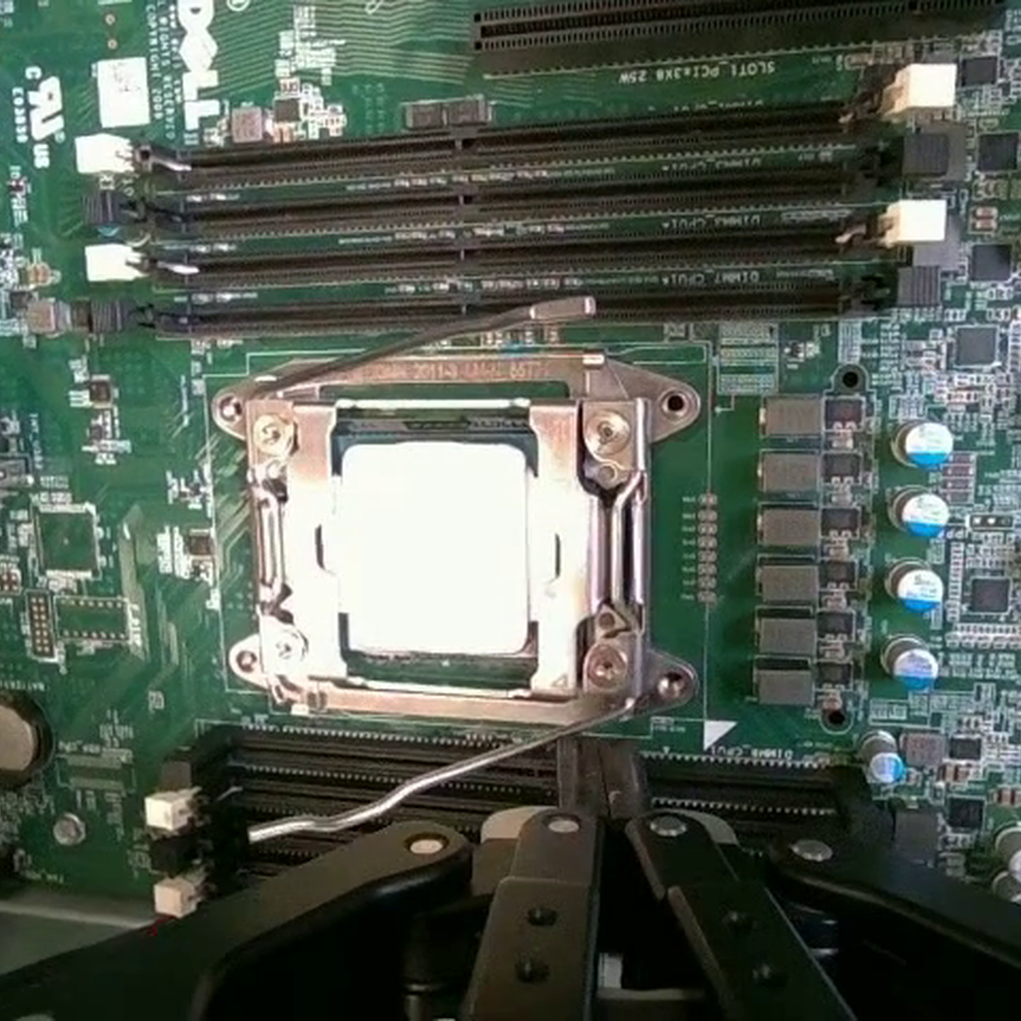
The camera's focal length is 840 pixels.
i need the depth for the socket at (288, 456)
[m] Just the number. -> 0.173
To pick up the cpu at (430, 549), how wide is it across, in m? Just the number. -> 0.040
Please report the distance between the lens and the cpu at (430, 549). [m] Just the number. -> 0.167
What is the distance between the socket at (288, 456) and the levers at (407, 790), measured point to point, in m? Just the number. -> 0.075
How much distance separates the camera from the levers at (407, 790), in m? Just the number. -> 0.179
